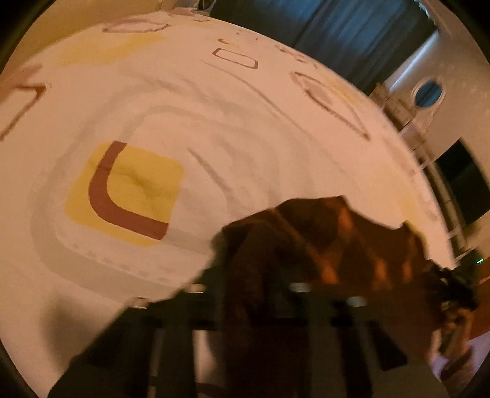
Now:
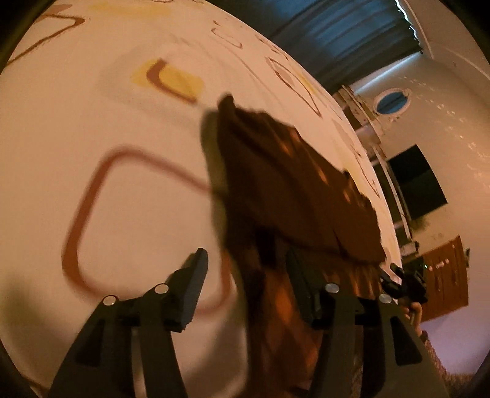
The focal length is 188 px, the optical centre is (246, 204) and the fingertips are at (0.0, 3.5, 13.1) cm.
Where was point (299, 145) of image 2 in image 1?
[353, 235]
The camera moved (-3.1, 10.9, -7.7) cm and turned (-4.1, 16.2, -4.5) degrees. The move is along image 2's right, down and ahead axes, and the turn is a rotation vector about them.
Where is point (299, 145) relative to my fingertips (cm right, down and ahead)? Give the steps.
Same point in image 1: (353, 235)
Lens distortion: too large to triangulate
Estimated depth ≈ 26.9 cm
Right of the camera ≈ 8.2 cm
Down from the camera ≈ -9.1 cm
From the fingertips = (right, down, depth) − fingertips = (8.2, -9.1, 26.9) − (0.0, 3.5, 13.1) = (8.2, -12.6, 13.8) cm
If I closed now, would that point be between the fingertips? no
